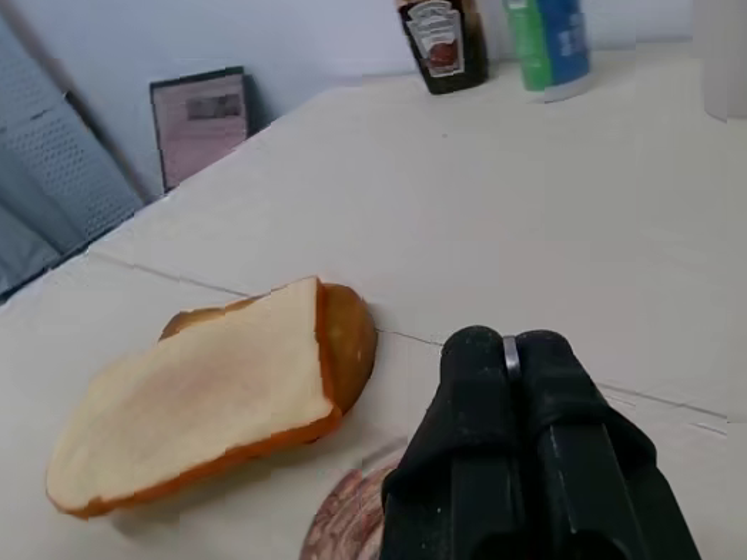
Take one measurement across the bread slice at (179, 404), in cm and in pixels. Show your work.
Physical size ≈ 13.3 cm
Endpoints: (55, 451), (328, 349)
Size in the image = √((328 - 55)² + (451 - 349)²) = 291 px
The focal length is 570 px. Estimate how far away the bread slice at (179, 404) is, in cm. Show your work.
Distance from the camera = focal length × physical size / size in the image = 570 × 13.3 / 291 = 26.1 cm
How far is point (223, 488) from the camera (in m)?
0.25
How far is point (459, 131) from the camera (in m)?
0.48
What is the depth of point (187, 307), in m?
0.40
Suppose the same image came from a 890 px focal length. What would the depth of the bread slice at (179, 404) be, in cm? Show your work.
Distance from the camera = focal length × physical size / size in the image = 890 × 13.3 / 291 = 40.7 cm
